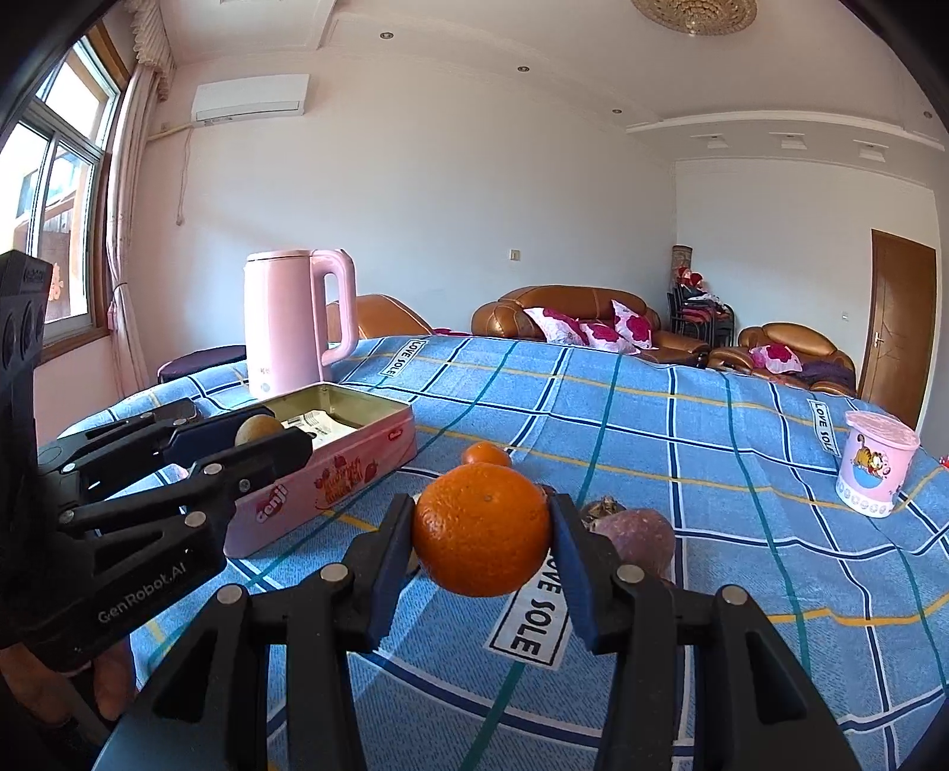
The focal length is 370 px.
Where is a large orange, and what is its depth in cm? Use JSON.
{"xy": [482, 537], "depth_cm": 9.7}
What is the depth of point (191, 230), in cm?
153.5
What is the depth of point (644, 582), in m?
0.07
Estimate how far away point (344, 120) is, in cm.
178.0
